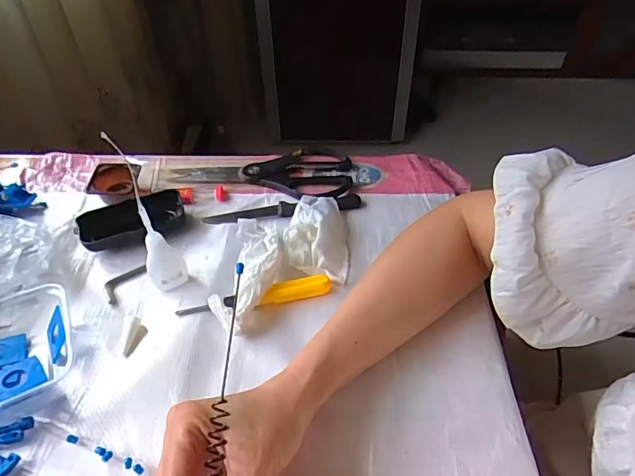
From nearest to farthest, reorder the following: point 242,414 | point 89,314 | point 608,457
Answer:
point 242,414 → point 608,457 → point 89,314

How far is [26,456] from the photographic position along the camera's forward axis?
34.5 centimetres

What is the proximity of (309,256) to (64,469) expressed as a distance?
0.267 m

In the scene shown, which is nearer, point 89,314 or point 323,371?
point 323,371

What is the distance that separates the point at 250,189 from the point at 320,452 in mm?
323

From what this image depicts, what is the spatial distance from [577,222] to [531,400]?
1.391ft

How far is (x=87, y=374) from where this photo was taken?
398mm

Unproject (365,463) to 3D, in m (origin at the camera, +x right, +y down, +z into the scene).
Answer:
(0.035, 0.165, 0.341)

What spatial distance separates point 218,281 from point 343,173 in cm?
21.9

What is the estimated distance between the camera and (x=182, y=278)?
458 millimetres

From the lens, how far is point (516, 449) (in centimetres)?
34.6

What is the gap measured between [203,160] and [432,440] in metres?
0.430

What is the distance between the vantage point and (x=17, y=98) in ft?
3.371

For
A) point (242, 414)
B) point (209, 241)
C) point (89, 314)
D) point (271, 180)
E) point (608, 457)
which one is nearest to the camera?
point (242, 414)

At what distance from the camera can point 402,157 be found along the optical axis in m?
0.609

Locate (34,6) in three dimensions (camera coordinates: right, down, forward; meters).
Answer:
(-0.627, -0.514, 1.032)

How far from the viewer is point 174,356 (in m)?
0.402

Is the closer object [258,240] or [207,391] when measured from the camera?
[207,391]

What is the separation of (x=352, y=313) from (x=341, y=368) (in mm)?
44

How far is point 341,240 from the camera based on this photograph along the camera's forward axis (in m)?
0.491

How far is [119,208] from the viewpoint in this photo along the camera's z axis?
1.670 ft

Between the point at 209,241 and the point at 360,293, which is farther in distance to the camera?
the point at 209,241

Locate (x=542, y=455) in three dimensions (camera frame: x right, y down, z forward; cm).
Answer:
(22.9, 22.1, 47.3)
